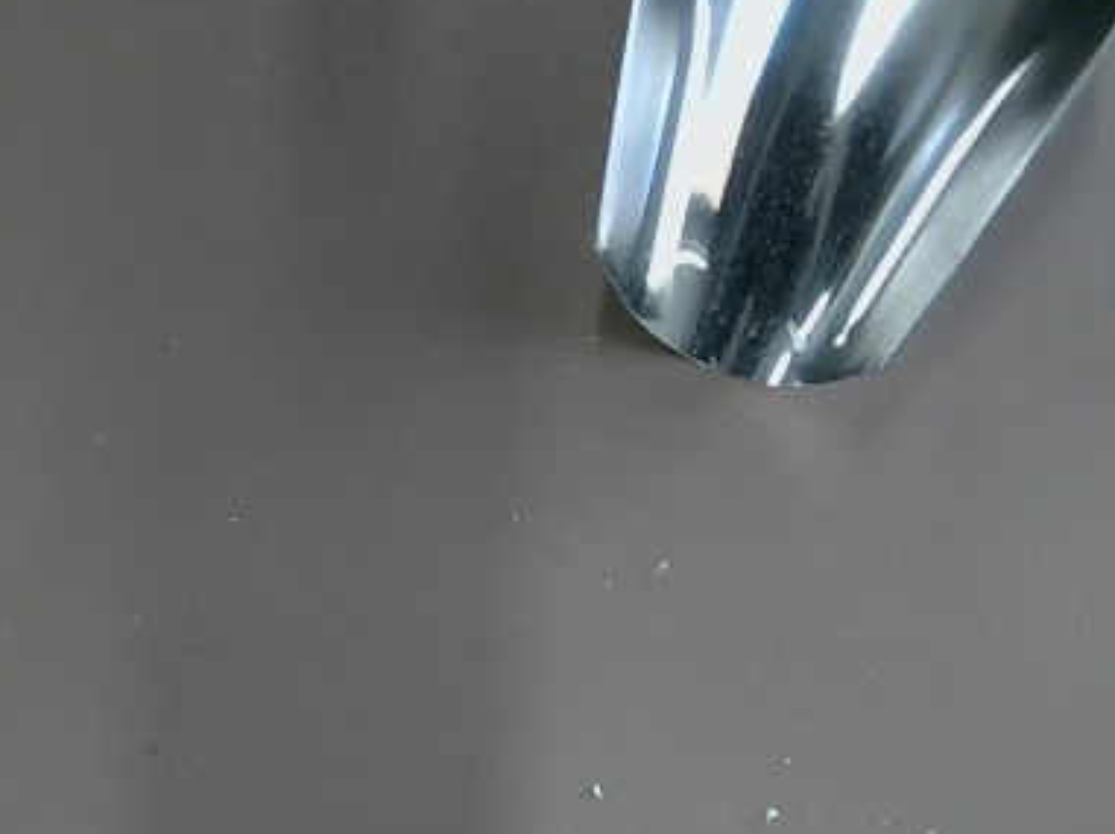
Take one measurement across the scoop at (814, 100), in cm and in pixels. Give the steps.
Actual size ~ 8.6 cm
Edge pixels: (625, 70), (1043, 137)
Size in pixels = sqrt((1043 - 625)**2 + (137 - 70)**2) = 423 px
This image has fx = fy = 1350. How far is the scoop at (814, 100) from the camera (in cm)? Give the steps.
Depth = focal length * actual size / size in pixels = 1350 * 8.6 / 423 = 27.4 cm
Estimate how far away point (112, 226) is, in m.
0.315
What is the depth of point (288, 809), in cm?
32.2
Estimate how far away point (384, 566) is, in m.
0.316
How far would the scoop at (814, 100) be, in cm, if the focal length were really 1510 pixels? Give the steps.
Depth = focal length * actual size / size in pixels = 1510 * 8.6 / 423 = 30.7 cm
